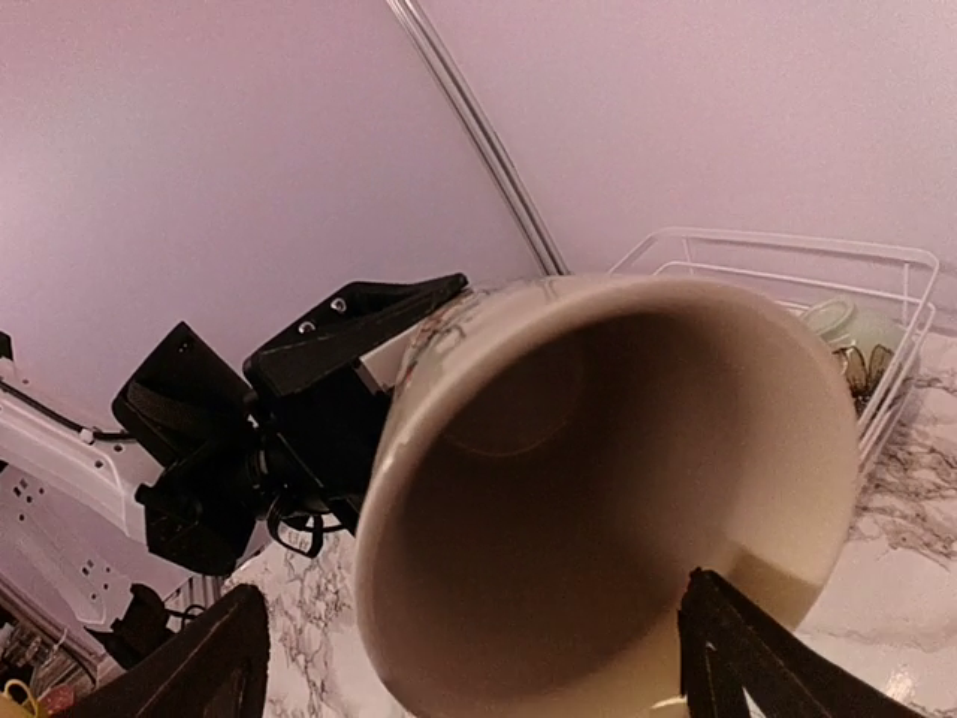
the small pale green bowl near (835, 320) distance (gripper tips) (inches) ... 13.4
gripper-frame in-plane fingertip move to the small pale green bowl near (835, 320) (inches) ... right by 10.2 and down by 0.9
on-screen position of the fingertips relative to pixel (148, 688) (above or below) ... above
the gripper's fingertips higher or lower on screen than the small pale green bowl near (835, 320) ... lower
